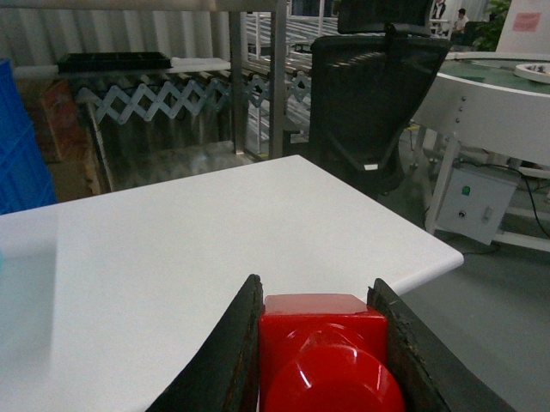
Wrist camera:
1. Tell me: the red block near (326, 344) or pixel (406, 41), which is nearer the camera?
the red block near (326, 344)
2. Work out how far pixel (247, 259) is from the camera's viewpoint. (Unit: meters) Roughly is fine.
0.54 meters
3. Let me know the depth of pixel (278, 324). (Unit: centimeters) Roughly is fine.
8 centimeters
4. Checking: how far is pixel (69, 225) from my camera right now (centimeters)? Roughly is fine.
60 centimeters
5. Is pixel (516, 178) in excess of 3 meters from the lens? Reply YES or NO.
NO
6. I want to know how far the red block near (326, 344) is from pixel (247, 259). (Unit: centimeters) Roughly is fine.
47 centimeters
